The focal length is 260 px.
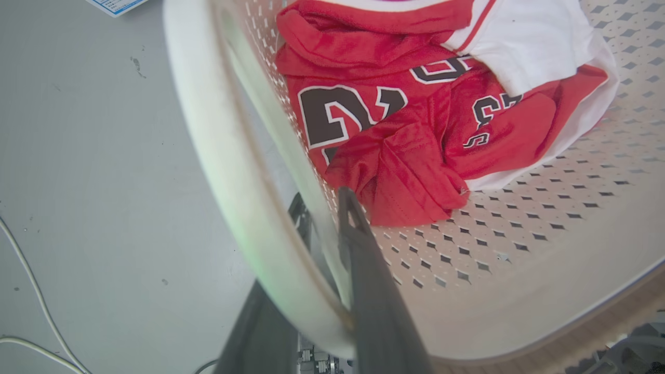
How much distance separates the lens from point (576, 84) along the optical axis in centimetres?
19.8

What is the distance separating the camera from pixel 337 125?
0.199 meters

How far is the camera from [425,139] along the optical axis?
8.21 inches

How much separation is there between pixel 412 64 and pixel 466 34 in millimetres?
45

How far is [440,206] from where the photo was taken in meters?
0.207

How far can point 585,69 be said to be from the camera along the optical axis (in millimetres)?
197

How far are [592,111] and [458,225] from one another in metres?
0.151

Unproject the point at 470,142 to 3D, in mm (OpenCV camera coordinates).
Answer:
(112, -30, 207)

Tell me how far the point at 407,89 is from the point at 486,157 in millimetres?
84

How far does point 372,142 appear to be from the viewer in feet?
0.721

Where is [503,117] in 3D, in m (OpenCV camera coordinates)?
(0.134, -0.048, 0.197)

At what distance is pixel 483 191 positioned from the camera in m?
0.212

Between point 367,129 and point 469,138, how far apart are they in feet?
0.274

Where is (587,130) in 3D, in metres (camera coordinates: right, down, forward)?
(0.212, -0.040, 0.204)

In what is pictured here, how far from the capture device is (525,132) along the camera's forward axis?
0.646ft

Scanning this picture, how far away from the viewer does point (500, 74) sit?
0.190 m

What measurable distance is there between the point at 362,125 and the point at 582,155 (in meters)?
0.173
